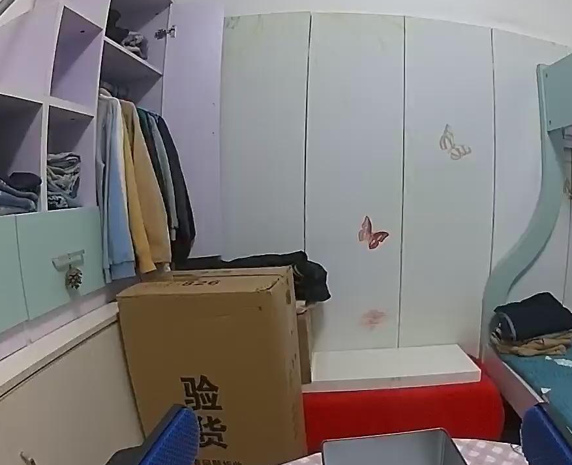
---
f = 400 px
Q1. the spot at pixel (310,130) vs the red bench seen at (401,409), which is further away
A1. The spot at pixel (310,130)

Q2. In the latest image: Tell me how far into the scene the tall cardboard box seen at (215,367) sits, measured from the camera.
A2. 0.98 m

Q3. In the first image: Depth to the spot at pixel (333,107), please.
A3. 1.62 m

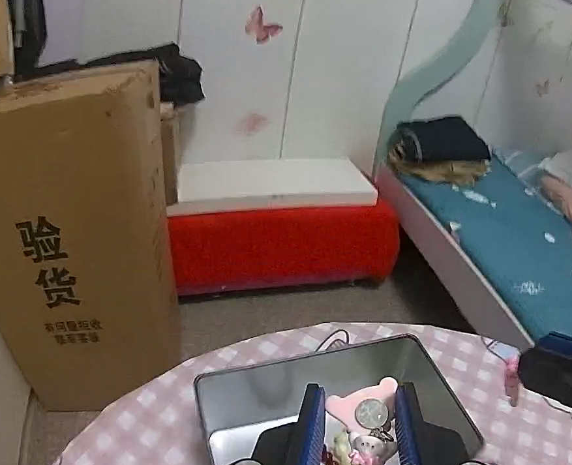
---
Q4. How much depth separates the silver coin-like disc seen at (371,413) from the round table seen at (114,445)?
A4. 0.12 m

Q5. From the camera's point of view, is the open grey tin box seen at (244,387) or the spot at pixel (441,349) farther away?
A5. The spot at pixel (441,349)

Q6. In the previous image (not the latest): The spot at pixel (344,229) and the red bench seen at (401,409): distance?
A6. 0.75 m

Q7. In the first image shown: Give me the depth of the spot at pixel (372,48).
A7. 1.58 m

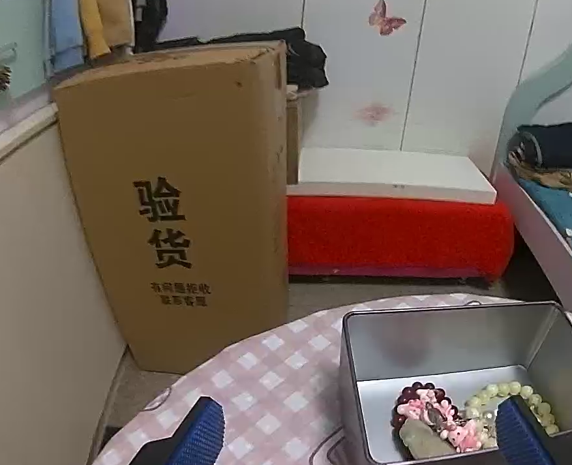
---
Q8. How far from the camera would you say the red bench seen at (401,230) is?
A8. 1.23 m

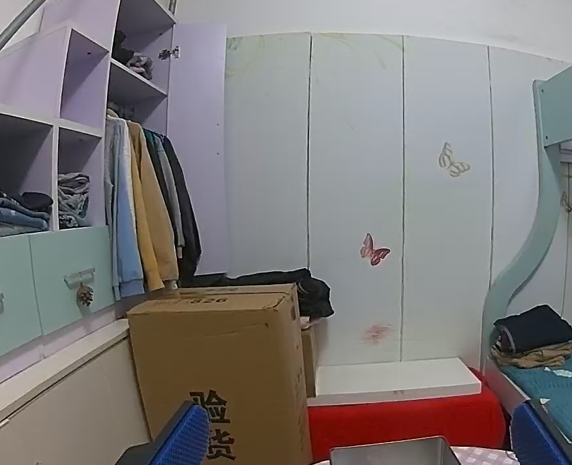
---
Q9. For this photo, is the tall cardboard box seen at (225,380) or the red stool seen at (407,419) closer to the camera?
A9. The tall cardboard box

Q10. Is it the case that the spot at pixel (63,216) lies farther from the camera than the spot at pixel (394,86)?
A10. No

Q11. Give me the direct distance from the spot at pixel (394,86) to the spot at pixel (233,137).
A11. 0.72 m

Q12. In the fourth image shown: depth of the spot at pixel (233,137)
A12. 1.72 m

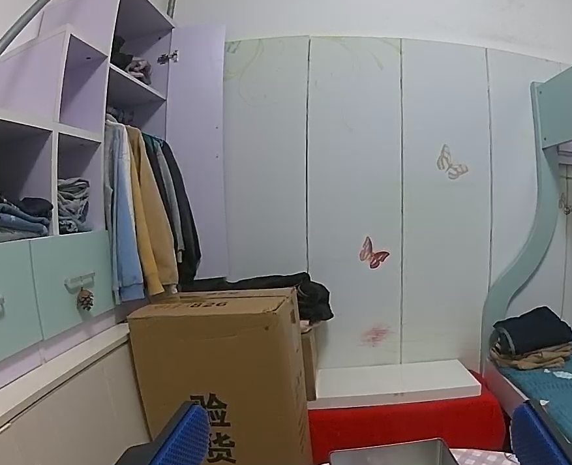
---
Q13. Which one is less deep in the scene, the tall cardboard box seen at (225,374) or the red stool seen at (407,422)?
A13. The tall cardboard box

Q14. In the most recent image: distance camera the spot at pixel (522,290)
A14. 1.58 m

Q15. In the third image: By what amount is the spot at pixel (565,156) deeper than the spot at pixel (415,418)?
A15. 0.90 m

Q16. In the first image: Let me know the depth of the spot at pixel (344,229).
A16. 1.65 m

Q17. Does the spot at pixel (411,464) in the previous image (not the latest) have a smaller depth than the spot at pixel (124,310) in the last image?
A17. Yes

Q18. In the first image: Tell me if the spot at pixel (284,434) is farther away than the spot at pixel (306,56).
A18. No

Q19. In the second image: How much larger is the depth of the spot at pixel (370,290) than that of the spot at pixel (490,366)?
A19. 1.17 m

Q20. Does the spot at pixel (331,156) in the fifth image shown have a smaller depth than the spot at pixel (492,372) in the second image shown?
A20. No

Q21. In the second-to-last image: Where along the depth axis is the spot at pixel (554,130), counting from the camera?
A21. 1.41 m

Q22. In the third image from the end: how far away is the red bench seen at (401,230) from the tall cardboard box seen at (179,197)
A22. 0.72 m

